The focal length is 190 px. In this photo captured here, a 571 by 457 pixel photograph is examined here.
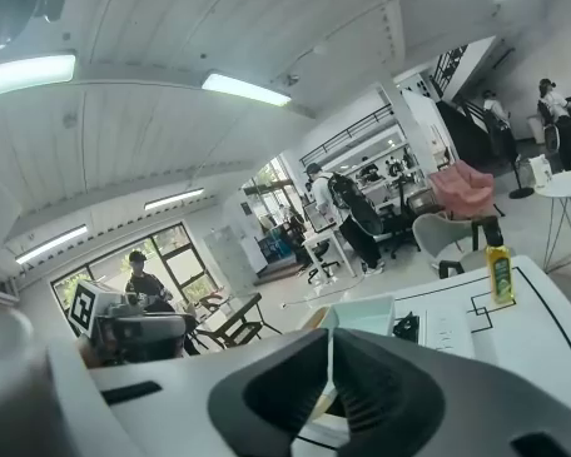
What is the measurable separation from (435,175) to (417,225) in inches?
69.87

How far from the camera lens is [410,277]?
1.678m

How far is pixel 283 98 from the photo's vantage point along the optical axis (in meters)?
2.088

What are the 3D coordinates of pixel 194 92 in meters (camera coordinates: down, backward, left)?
(-1.470, -1.820, 1.053)

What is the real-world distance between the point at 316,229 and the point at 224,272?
3006 mm

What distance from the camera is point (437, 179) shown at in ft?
6.497

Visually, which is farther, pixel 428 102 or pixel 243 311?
pixel 428 102

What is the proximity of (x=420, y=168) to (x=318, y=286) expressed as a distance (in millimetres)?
2491

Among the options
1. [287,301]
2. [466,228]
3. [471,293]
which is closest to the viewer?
[471,293]

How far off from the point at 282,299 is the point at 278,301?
0.084 meters

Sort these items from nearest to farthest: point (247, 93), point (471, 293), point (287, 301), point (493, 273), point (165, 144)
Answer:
point (493, 273), point (471, 293), point (247, 93), point (165, 144), point (287, 301)

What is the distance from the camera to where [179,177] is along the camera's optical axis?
3.298 metres

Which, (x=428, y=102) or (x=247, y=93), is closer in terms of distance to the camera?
(x=247, y=93)

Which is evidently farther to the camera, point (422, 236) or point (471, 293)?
point (422, 236)

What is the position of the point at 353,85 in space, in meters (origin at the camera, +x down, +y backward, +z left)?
(-2.559, -2.761, -1.074)

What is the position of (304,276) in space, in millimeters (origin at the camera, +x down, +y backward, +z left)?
(957, -3720, -371)

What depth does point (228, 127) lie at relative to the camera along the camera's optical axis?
9.187 feet

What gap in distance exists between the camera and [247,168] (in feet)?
14.508

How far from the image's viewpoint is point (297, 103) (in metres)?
2.961

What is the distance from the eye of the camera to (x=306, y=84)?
2523mm

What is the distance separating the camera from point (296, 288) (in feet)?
11.014

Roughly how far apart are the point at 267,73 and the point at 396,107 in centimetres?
202.4

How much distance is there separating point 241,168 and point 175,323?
4.431m
